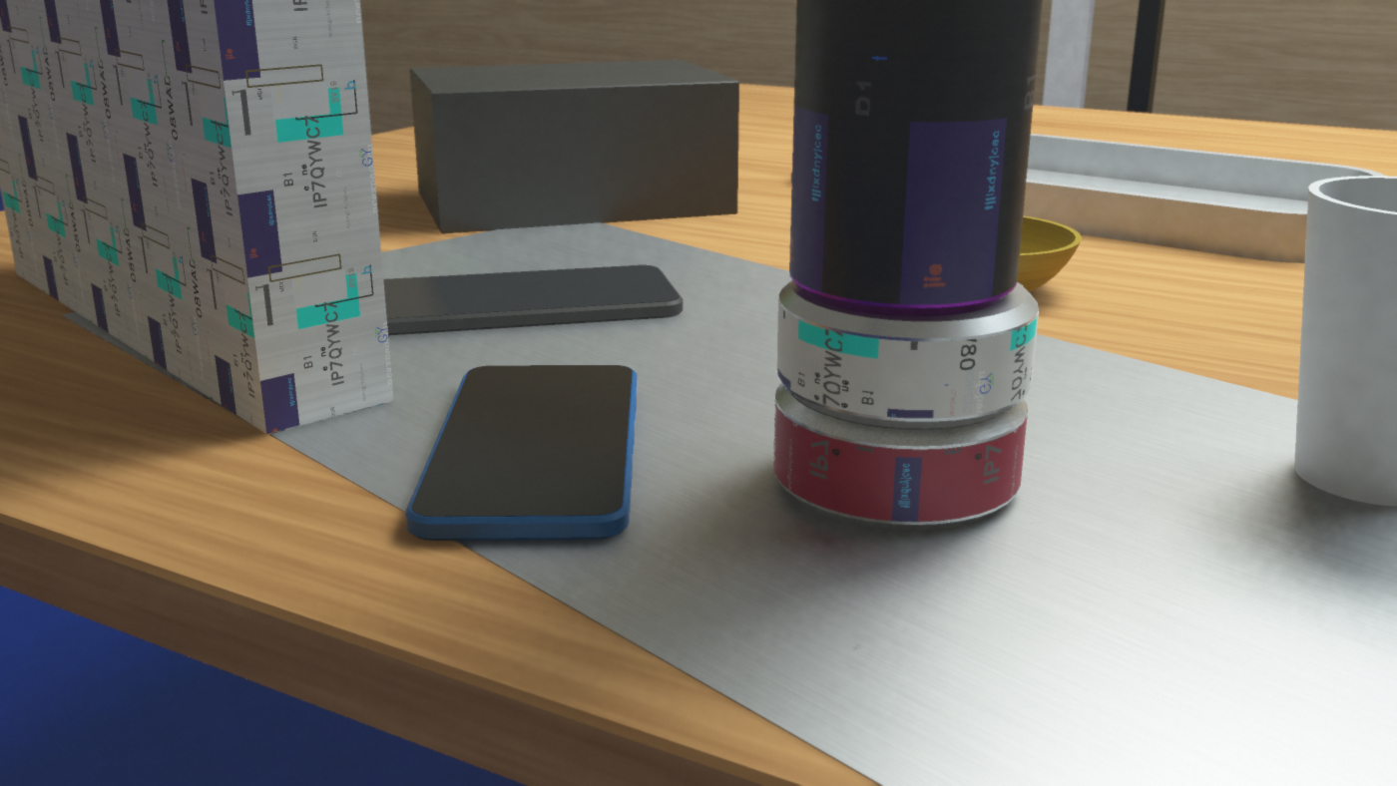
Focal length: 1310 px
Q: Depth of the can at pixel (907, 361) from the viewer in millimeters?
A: 397
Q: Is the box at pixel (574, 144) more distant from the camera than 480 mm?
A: yes
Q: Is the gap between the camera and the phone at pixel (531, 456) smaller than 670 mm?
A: yes
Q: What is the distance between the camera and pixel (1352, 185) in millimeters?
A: 455
